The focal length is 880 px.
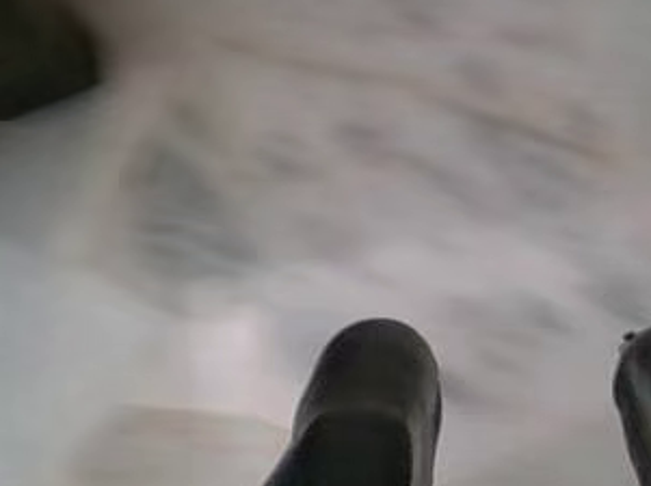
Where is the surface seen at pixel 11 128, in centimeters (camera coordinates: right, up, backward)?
(-31.8, 11.5, -91.9)

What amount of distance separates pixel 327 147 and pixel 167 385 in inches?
10.05

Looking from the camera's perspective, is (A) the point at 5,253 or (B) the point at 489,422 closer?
(B) the point at 489,422

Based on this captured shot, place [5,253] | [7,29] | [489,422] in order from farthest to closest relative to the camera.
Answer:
[5,253], [7,29], [489,422]

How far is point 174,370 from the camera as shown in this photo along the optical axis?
31.00 inches

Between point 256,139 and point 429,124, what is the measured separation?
0.161m

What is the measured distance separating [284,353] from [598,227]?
282 mm

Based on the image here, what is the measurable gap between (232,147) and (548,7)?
0.307m

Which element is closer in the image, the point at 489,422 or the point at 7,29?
the point at 489,422

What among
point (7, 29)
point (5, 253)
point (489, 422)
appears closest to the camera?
point (489, 422)

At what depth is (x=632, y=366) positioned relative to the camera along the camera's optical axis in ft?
0.325

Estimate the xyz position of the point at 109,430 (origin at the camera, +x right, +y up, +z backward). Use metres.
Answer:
(-0.196, -0.172, -0.801)

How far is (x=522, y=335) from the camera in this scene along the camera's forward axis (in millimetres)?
649

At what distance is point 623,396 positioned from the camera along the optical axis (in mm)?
103

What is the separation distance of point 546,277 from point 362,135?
21.4 cm

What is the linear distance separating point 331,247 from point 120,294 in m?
0.212

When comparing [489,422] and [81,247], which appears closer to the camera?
[489,422]

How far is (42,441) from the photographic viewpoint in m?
0.826

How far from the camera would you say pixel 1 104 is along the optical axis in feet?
2.745

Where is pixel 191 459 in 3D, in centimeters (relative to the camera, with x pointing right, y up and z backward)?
(-11.7, -19.0, -76.4)

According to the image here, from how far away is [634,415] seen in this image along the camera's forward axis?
0.321 ft

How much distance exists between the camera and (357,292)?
2.416ft

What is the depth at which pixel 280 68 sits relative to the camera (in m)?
0.813
